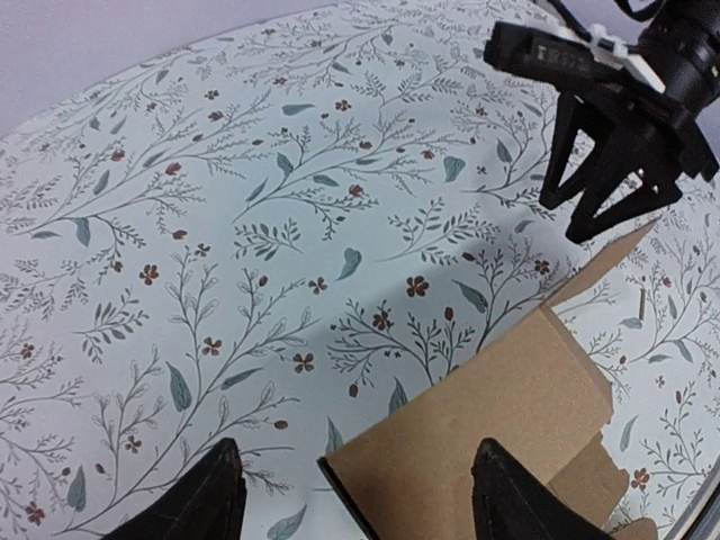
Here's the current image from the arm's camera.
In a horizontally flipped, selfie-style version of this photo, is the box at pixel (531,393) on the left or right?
left
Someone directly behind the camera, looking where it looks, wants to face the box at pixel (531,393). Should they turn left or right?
right
